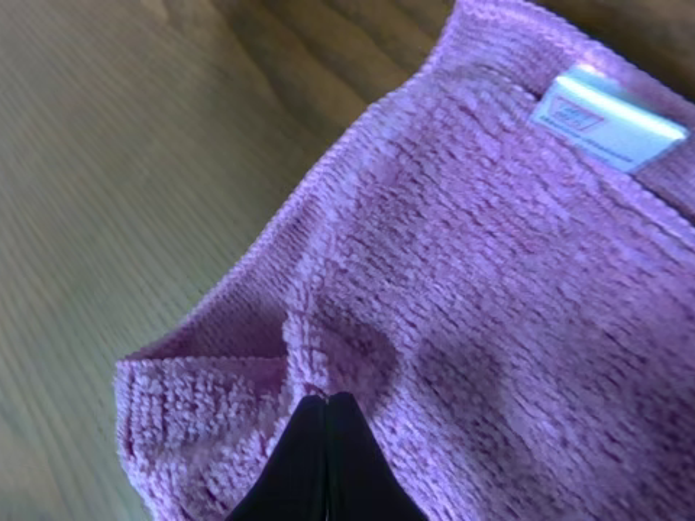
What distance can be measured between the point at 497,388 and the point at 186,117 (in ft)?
0.49

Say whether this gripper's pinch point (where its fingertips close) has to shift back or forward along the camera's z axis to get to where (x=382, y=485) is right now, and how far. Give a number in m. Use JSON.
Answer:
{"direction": "back", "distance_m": 0.035}

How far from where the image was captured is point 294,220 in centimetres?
13.2

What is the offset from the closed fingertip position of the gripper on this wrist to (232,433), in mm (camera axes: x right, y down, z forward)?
(-23, 9, 21)

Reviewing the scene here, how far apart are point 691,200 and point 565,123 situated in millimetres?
32

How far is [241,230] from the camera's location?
166 millimetres

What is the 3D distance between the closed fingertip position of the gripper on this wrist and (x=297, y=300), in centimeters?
4.2

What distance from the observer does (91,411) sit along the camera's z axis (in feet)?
0.61

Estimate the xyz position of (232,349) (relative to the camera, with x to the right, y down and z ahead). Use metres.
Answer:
(-0.033, 0.026, 0.134)

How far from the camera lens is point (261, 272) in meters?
0.13

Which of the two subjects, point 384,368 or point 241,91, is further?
point 241,91

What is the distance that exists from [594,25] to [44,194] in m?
0.23

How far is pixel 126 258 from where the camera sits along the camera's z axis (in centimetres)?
18.7

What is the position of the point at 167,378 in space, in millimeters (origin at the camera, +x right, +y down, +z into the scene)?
(-47, 31, 119)

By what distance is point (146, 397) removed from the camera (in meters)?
0.12

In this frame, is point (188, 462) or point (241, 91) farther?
point (241, 91)

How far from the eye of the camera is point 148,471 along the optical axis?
113mm

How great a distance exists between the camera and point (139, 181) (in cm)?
18.8

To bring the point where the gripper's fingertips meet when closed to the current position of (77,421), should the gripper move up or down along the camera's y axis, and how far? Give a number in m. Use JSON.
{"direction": "down", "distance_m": 0.032}

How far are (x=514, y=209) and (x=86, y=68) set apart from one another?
202 mm

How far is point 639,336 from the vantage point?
10.8cm

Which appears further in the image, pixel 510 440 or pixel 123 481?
pixel 123 481

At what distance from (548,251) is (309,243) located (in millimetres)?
61

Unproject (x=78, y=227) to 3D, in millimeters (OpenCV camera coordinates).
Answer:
(-118, -14, 199)

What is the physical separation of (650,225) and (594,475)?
0.188ft
